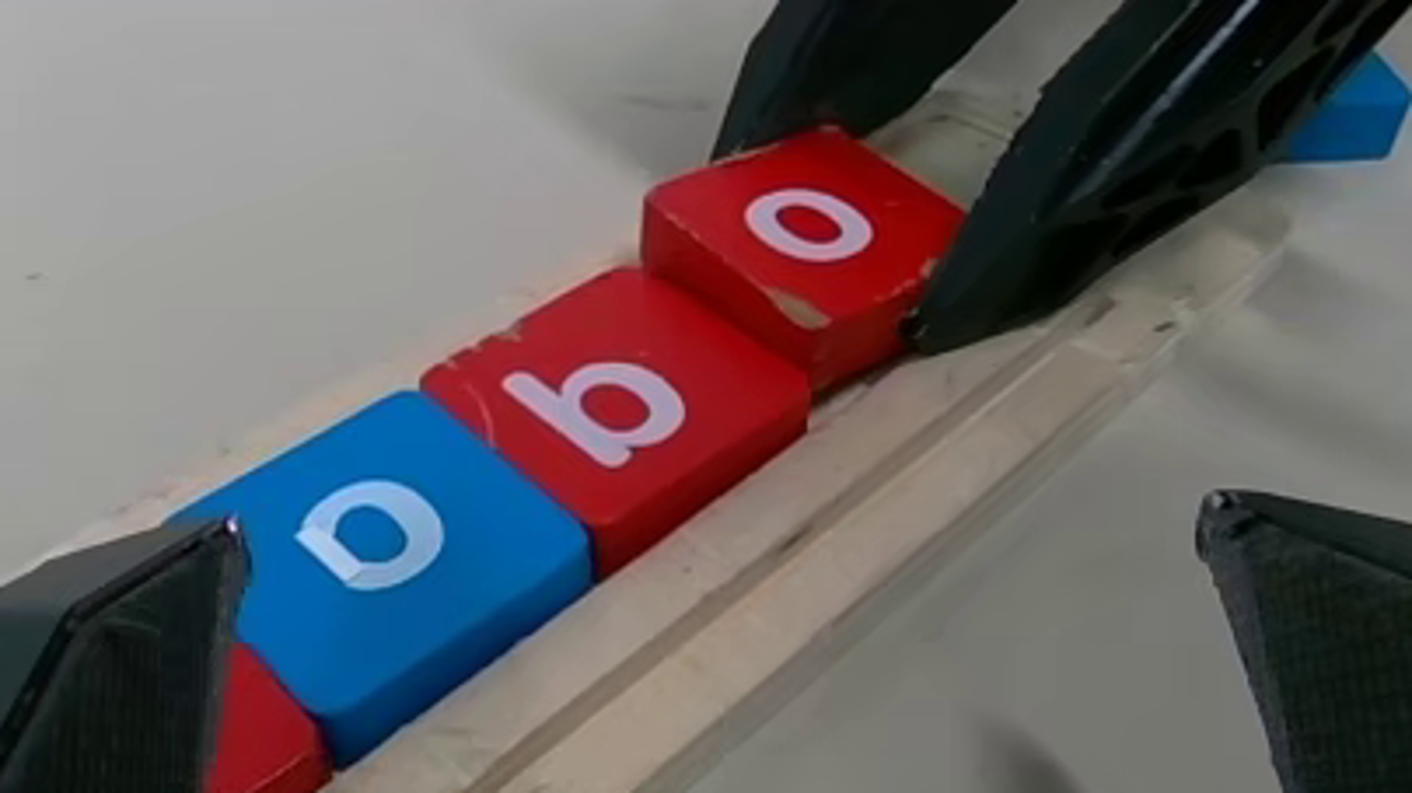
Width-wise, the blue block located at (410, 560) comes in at 3.1 centimetres.
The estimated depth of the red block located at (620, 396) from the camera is 14.6 centimetres.
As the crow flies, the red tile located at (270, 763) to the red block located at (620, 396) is 5.3 centimetres.
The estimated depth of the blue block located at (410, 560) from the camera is 13.1 centimetres.
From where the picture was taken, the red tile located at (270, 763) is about 11.6 centimetres away.
